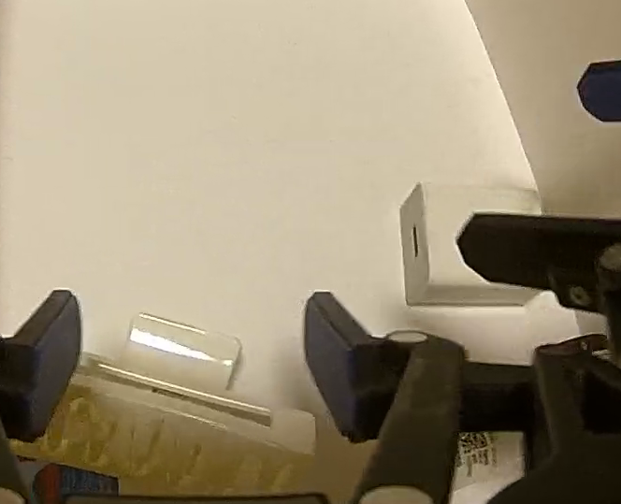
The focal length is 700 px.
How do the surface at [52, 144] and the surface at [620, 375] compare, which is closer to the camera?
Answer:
The surface at [620, 375]
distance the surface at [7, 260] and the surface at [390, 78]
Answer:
182 millimeters
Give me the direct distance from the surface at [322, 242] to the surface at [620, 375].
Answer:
185 millimeters
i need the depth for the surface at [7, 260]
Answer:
239 millimeters
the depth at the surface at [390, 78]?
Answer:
308 millimeters
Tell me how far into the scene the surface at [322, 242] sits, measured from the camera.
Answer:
270 millimeters
